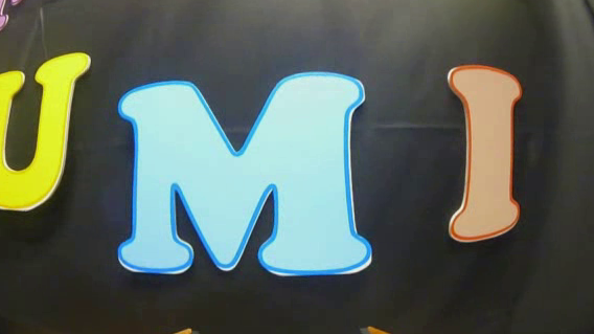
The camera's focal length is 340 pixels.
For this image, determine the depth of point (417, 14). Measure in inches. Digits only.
17.8
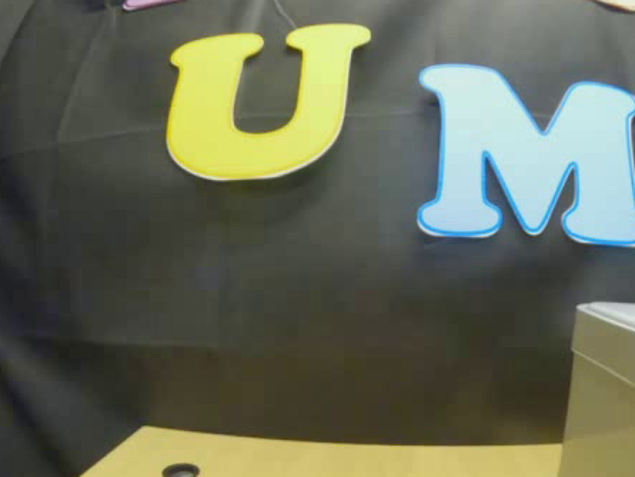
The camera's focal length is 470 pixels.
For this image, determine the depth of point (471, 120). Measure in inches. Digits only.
27.6
